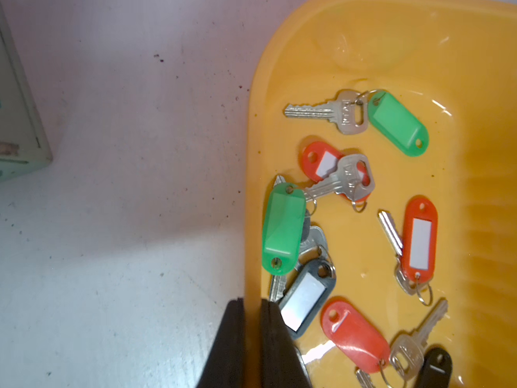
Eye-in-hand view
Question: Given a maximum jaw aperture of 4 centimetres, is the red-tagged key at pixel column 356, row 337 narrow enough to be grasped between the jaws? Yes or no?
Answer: yes

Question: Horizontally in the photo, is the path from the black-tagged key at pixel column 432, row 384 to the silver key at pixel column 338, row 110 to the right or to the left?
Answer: left

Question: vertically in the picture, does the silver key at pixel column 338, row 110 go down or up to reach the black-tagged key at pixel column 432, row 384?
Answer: down

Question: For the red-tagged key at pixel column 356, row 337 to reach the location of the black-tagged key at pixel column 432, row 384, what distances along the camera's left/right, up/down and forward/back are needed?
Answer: 4.8 centimetres right; 2.9 centimetres down; 0.2 centimetres forward

